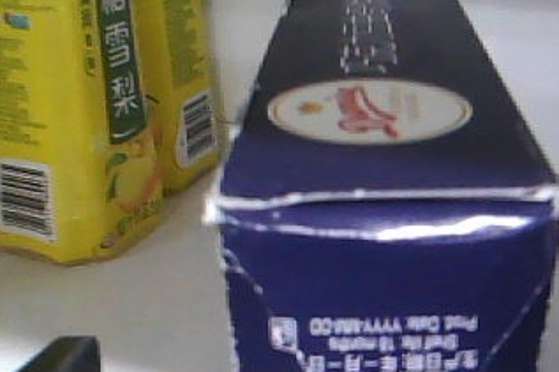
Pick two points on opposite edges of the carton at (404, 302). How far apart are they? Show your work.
True size ≈ 3.9 cm
Opposite edges: (228, 302), (549, 302)
Size in the image = 549 − 228 = 321 px
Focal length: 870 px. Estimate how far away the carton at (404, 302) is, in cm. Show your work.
Distance = focal length × true size ÷ size in the image = 870 × 3.9 ÷ 321 = 10.6 cm
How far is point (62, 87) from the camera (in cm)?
30.7
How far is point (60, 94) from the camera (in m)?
0.308
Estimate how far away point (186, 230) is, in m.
0.365
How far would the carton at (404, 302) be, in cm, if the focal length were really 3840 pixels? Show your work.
Distance = focal length × true size ÷ size in the image = 3840 × 3.9 ÷ 321 = 46.7 cm
